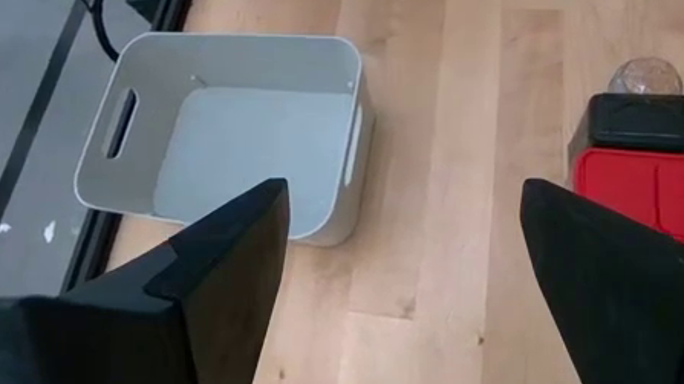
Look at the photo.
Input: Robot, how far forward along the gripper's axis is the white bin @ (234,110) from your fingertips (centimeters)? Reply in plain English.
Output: In the gripper's forward direction, the gap from the tips to the white bin @ (234,110) measures 30.7 centimeters.
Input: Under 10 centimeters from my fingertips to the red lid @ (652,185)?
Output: no
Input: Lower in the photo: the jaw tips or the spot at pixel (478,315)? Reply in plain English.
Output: In the photo, the spot at pixel (478,315) appears lower than the jaw tips.
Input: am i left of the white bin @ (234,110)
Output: no
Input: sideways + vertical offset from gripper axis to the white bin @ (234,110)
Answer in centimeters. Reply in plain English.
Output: The alignment correction needed for the white bin @ (234,110) in the gripper's frame is 11.8 centimeters left and 8.2 centimeters down.
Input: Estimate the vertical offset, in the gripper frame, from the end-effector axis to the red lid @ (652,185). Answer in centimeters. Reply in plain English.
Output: The up/down offset of the red lid @ (652,185) from the tool axis, in the gripper frame, is 6.3 centimeters down.
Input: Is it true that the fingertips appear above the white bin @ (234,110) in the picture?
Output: No.
